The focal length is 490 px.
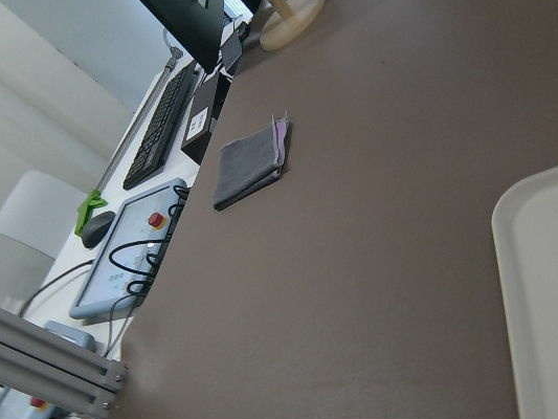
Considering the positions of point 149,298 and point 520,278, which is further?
point 149,298

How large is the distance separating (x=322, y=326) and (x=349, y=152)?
262mm

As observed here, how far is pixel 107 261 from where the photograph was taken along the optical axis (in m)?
0.902

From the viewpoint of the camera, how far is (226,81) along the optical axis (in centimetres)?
102.6

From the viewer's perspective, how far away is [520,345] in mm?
320

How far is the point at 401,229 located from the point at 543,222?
0.141 metres

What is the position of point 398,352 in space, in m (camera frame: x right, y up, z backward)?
(0.092, -0.111, -0.369)

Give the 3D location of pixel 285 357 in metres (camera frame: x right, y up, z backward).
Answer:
(0.005, -0.124, -0.404)

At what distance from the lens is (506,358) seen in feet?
1.074

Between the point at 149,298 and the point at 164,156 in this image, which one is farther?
the point at 164,156

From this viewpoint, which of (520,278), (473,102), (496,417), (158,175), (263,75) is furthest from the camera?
(158,175)

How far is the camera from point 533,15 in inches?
19.92

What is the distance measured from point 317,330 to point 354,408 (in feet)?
0.261

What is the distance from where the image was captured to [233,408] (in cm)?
40.2

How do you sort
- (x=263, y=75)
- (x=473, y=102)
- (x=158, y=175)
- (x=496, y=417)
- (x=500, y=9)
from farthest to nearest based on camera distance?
(x=158, y=175), (x=263, y=75), (x=500, y=9), (x=473, y=102), (x=496, y=417)

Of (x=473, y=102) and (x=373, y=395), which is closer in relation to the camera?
(x=373, y=395)

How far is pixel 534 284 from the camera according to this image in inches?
13.21

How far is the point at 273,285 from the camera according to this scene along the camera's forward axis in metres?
0.474

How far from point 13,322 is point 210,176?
309 mm

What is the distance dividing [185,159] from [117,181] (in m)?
0.304

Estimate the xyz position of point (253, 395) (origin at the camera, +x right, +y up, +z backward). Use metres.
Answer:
(-0.021, -0.152, -0.395)

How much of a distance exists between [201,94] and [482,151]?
2.316 feet

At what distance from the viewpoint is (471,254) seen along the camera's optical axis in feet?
1.352
